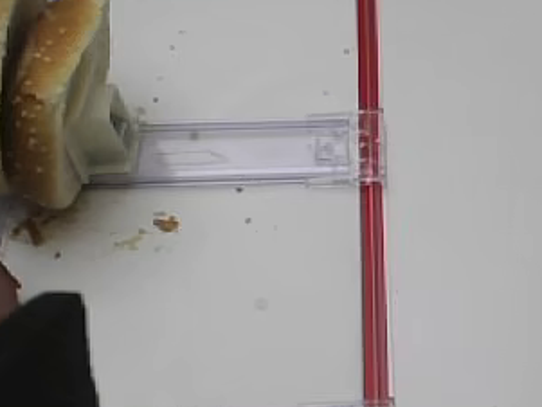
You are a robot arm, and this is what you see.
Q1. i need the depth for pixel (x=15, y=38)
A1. Depth: 0.342 m.

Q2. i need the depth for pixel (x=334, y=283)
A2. Depth: 0.373 m.

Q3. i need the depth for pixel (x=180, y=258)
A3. Depth: 0.388 m.

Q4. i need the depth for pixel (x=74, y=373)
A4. Depth: 0.119 m.

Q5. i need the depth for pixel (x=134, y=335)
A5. Depth: 0.371 m.

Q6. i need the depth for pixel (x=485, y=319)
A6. Depth: 0.357 m.

